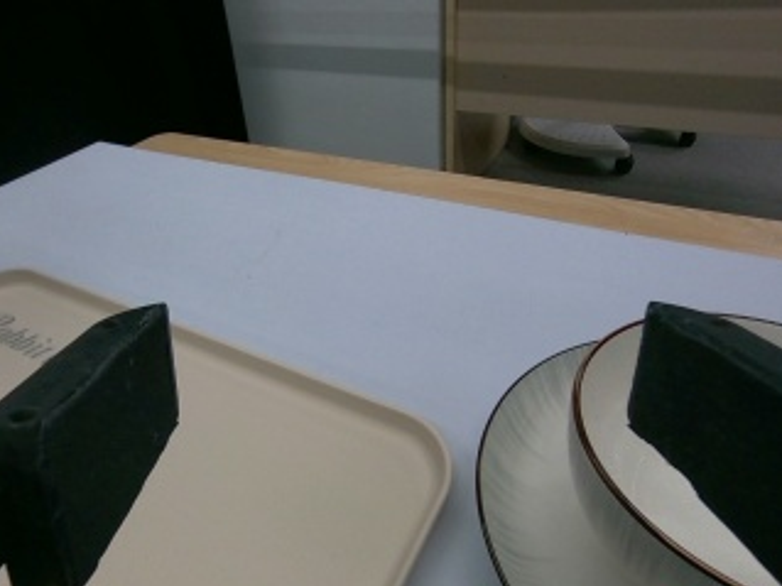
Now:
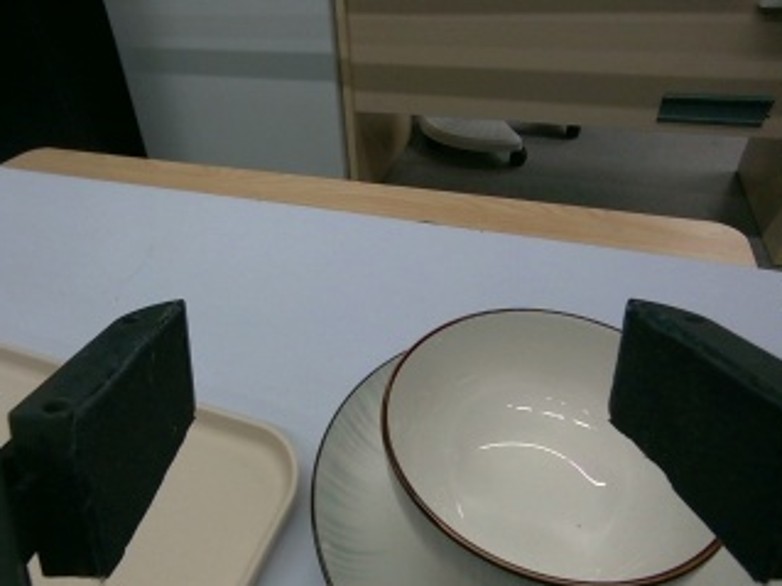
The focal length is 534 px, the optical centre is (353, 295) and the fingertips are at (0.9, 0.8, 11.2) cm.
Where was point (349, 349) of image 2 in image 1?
[490, 344]
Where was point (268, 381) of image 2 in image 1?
[408, 370]
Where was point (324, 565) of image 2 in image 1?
[497, 563]
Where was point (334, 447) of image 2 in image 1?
[495, 443]
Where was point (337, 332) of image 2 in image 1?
[475, 325]
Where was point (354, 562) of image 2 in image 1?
[524, 567]
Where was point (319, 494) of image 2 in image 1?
[485, 489]
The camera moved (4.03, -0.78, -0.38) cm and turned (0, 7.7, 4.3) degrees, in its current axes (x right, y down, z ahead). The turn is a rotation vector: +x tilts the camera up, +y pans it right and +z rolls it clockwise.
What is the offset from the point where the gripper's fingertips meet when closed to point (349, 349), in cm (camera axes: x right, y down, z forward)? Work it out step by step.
Match in image 1: (490, 344)
Lens distortion: small
With the camera's turn undone = (490, 344) rotated by (0, -7.7, -4.3) degrees = (419, 335)
Parallax in x = 419 - 349 = 70 px
Pixels from centre = 419 - 353 = 66 px
Depth = (focal length * move right - pixels from centre * move ahead) / parallax = (534 * 4.03 - 66 * (-0.38)) / 70 = (2152.02 - (-25.08)) / 70 = 2177.1 / 70 = 31.1 cm
Right of the camera = (x - centre x) * depth / focal length = (349 - 353) * 31.1 / 534 = -0.2 cm
Down from the camera = (y - centre y) * depth / focal length = (349 - 295) * 31.1 / 534 = 3.1 cm
From the fingertips = (right, down, depth) - fingertips = (-0.2, 3.1, 31.1) - (0.9, 0.8, 11.2) = (-1.1, 2.3, 19.9) cm
If I closed now, would that point be between the fingertips? no
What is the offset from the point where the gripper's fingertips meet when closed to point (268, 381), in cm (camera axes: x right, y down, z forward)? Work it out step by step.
Match in image 1: (408, 370)
Lens distortion: small
With the camera's turn undone = (408, 370) rotated by (0, -7.7, -4.3) degrees = (342, 368)
Parallax in x = 342 - 268 = 74 px
Pixels from centre = 342 - 353 = -11 px
Depth = (focal length * move right - pixels from centre * move ahead) / parallax = (534 * 4.03 - (-11) * (-0.38)) / 74 = (2152.02 - 4.18) / 74 = 2147.84 / 74 = 29.0 cm
Right of the camera = (x - centre x) * depth / focal length = (268 - 353) * 29.0 / 534 = -4.6 cm
Down from the camera = (y - centre y) * depth / focal length = (381 - 295) * 29.0 / 534 = 4.7 cm
From the fingertips = (right, down, depth) - fingertips = (-4.6, 4.7, 29.0) - (0.9, 0.8, 11.2) = (-5.5, 3.9, 17.8) cm
If I closed now, would that point be between the fingertips? no
